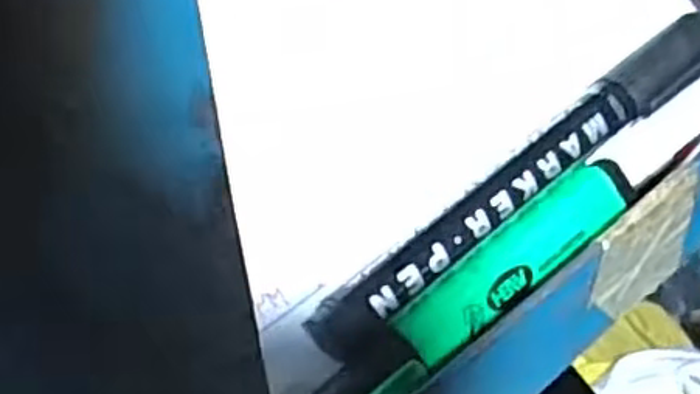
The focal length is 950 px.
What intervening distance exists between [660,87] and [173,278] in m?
0.188

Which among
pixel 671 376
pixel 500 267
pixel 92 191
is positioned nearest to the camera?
pixel 92 191

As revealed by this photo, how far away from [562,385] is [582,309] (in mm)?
554

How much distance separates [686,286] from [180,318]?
1.444 meters

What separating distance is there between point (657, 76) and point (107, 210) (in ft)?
0.658

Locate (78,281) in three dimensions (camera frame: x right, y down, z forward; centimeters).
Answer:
(-3.0, 0.9, 10.4)

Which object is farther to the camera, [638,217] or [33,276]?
[638,217]

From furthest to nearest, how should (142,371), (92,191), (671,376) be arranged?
1. (671,376)
2. (142,371)
3. (92,191)

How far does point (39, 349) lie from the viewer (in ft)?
0.353

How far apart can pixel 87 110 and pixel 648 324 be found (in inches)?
32.69

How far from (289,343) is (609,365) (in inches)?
25.54

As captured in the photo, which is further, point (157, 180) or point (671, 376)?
point (671, 376)

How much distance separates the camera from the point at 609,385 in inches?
32.49

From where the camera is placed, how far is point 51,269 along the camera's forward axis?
10.0 cm

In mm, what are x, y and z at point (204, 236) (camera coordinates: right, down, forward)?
(-18, 5, 114)

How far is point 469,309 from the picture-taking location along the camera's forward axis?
23.5 centimetres

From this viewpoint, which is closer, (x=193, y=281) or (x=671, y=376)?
(x=193, y=281)

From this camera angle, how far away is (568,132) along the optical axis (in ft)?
0.826

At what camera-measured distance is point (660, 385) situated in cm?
81.5

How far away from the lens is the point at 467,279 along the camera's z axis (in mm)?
237

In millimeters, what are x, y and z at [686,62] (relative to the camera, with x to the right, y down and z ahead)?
(93, -37, 268)

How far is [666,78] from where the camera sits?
265mm

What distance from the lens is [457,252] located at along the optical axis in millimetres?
235
